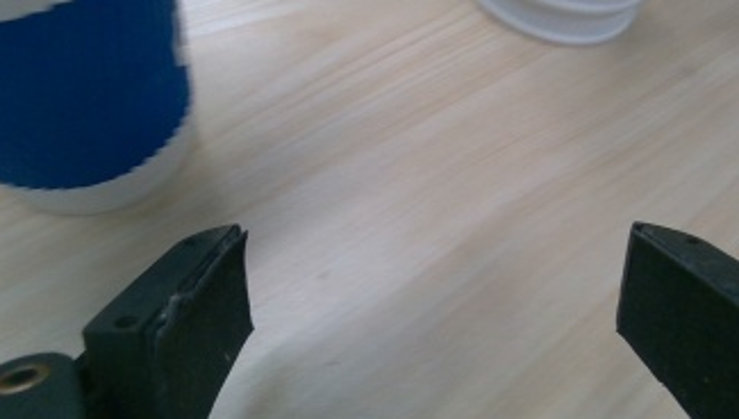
Q1. Tell me which of pixel (701, 269) and pixel (292, 381) sits nearer to the lens.
A1. pixel (701, 269)

Q2. i need the depth for pixel (378, 21)
(in cm)
A2. 19.8 cm

Q3. Is pixel (560, 360) nearer the camera than pixel (17, 5) is?
A3. nope

